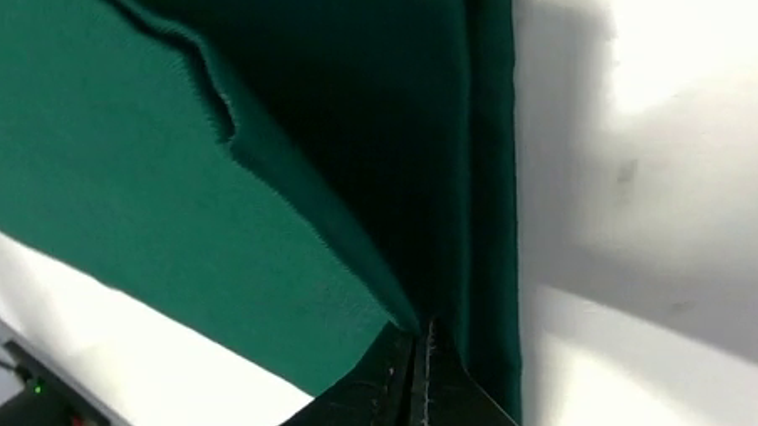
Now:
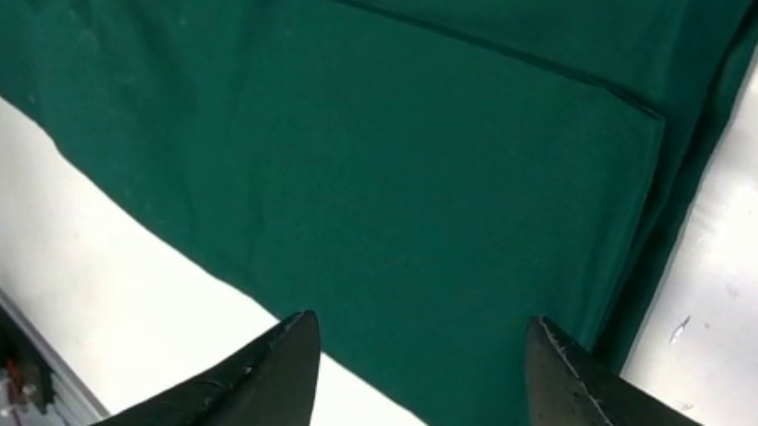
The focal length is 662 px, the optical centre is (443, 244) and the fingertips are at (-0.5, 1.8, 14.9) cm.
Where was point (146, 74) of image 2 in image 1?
out of view
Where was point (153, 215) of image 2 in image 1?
[25, 231]
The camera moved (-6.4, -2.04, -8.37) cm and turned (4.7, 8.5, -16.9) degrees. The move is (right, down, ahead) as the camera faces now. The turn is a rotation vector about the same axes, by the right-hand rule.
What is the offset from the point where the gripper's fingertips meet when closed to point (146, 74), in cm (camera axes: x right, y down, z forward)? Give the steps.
Same point in image 1: out of view, so can't triangulate
Depth by eye ≈ 31.4 cm
Right of the camera = (x - centre x) * depth / focal length = (146 - 443) * 31.4 / 662 = -14.1 cm
Down from the camera = (y - centre y) * depth / focal length = (74 - 244) * 31.4 / 662 = -8.1 cm
From the fingertips = (right, down, depth) - fingertips = (-14.1, -8.1, 31.4) - (-0.5, 1.8, 14.9) = (-13.6, -9.9, 16.5) cm
Would the fingertips close on that exact spot? no
